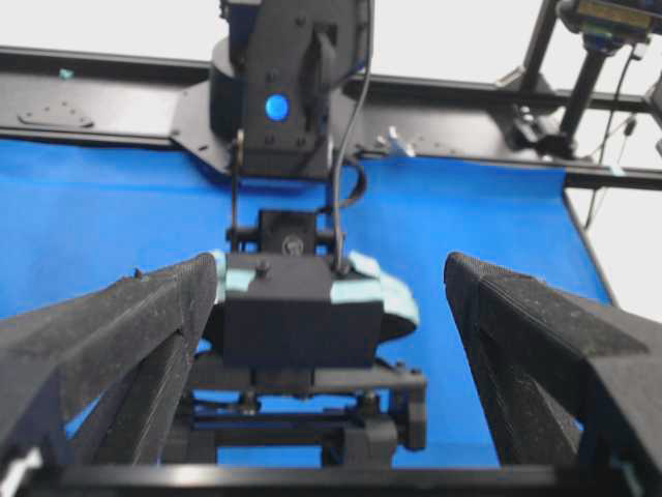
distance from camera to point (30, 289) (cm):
52
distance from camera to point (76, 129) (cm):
67
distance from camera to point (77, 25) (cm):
87
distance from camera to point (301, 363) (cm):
27
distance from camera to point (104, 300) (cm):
12
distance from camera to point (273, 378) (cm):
29
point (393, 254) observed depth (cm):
59
